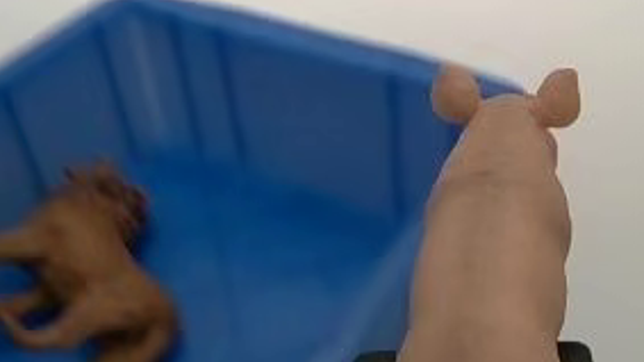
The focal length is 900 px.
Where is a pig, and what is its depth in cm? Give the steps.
Pixel: (483, 276)
Opposite edges: (412, 307), (564, 313)
Apparent size = √((564 − 412)² + (313 − 307)²) = 152 px
True size ≈ 2.7 cm
Depth = focal length × true size ÷ apparent size = 900 × 2.7 ÷ 152 = 16.0 cm
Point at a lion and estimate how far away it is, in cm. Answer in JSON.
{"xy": [87, 285], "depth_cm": 28.8}
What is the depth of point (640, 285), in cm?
32.6
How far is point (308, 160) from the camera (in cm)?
35.3
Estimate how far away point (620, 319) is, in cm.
31.4
